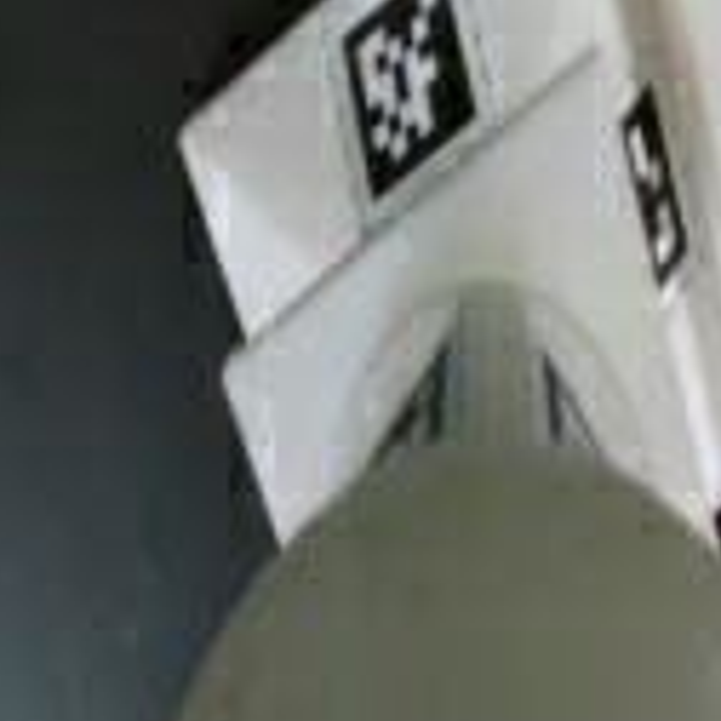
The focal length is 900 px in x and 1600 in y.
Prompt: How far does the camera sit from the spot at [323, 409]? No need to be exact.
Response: 12 centimetres

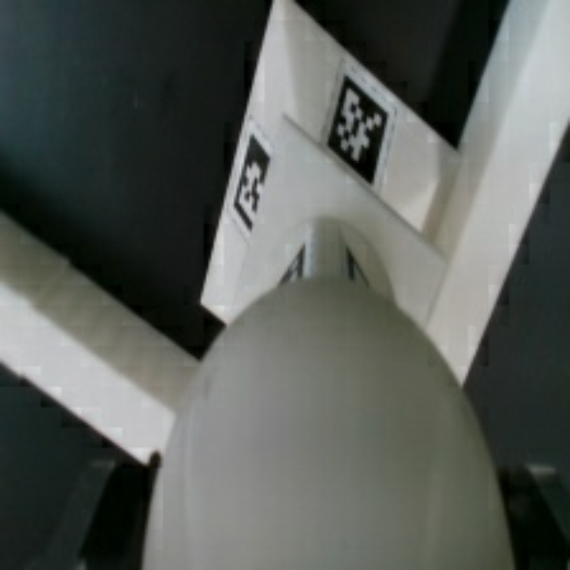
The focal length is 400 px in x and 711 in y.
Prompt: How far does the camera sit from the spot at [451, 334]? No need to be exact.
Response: 16 centimetres

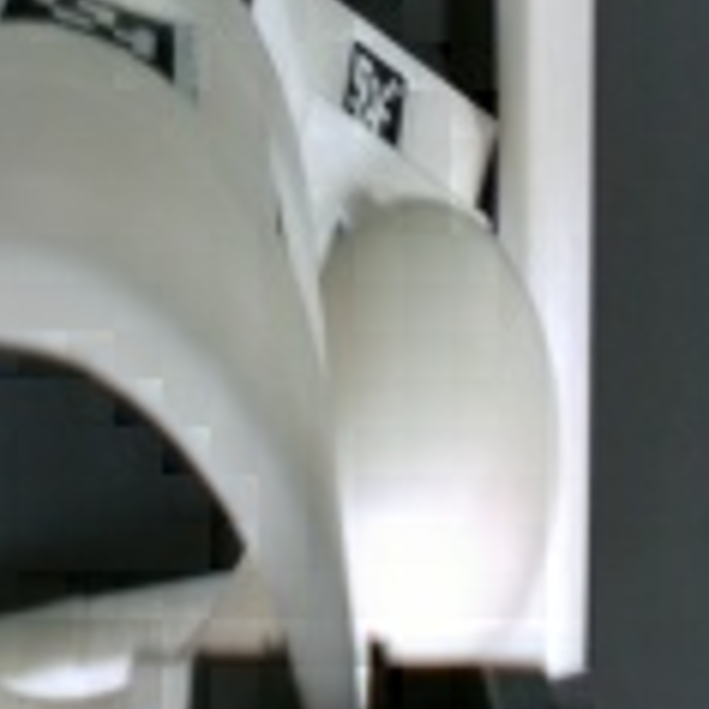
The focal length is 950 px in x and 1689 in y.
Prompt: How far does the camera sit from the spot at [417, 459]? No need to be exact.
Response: 20 centimetres

